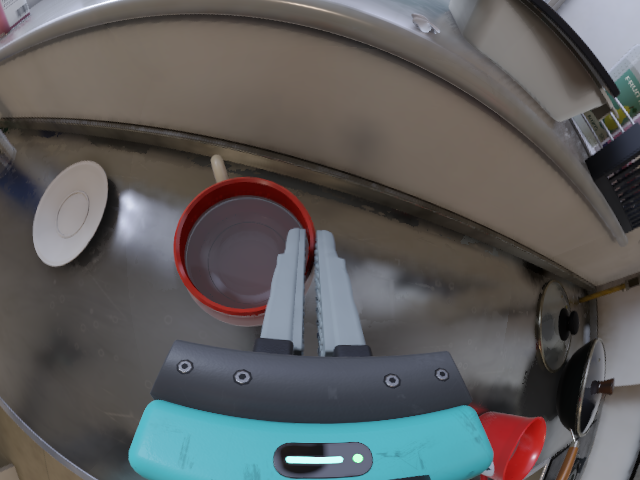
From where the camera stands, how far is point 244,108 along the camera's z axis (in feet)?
0.711

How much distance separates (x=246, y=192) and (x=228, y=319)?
9.3 cm

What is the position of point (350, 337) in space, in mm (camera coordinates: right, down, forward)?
(10, 33, 80)

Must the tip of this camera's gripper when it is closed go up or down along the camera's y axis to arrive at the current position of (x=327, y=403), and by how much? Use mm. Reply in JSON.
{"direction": "down", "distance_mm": 36}

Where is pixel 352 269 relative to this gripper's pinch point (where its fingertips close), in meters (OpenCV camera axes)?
(0.044, 0.033, 0.111)

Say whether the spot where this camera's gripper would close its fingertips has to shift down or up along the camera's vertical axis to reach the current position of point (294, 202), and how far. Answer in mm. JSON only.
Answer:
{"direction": "up", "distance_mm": 26}

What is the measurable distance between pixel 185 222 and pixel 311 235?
0.274ft

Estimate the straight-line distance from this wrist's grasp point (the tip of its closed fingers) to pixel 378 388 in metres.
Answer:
0.124

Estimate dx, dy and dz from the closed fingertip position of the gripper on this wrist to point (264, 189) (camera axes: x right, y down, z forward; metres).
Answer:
(-0.033, -0.036, 0.001)

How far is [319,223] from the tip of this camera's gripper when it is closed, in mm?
123

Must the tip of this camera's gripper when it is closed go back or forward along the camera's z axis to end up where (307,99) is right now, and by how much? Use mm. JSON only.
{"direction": "forward", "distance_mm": 30}

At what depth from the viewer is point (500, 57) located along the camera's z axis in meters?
0.132

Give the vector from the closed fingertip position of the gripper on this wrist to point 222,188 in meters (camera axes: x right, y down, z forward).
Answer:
(-0.060, -0.036, -0.010)

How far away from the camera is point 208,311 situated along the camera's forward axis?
0.489 ft

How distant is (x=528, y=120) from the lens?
0.131m

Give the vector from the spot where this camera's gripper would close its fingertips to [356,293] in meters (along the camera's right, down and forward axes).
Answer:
(0.048, 0.060, 0.103)

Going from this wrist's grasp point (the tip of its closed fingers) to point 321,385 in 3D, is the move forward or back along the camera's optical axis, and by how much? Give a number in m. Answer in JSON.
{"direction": "back", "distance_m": 0.117}

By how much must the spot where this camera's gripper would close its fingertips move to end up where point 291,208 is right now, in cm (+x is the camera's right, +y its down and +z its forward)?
(-1.4, -2.3, 0.7)

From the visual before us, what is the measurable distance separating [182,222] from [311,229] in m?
0.084

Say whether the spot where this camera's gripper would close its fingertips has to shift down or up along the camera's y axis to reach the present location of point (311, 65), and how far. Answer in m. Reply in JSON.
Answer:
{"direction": "up", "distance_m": 0.140}
